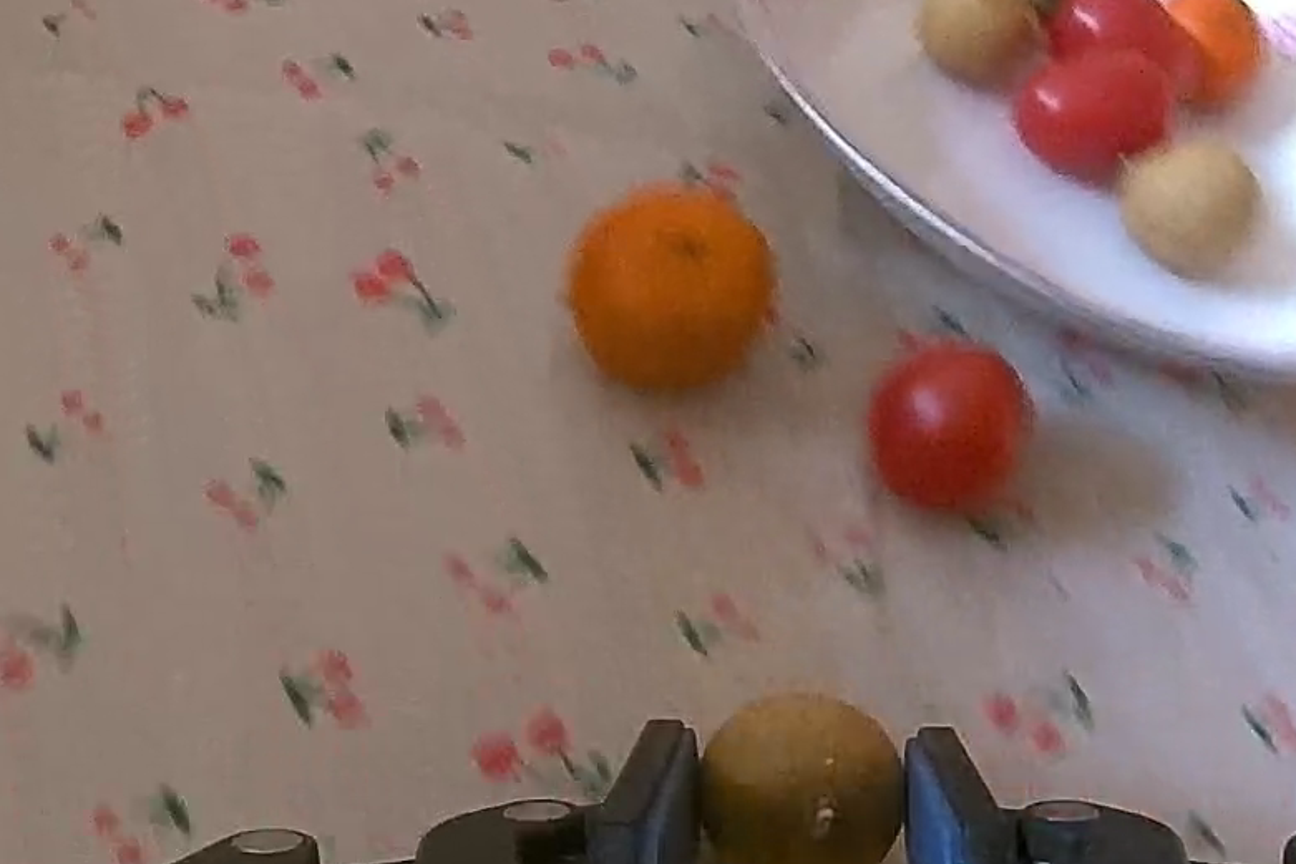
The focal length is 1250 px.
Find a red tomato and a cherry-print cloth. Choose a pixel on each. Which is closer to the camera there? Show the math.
Red tomato: at (946, 417), depth ≈ 19.9 cm
Cherry-print cloth: at (62, 438), depth ≈ 17.3 cm
Depths: 17.3 < 19.9
Answer: cherry-print cloth
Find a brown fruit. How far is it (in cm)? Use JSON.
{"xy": [799, 775], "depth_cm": 14.4}
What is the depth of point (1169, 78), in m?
0.271
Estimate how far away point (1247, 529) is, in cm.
23.2
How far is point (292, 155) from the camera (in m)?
0.217
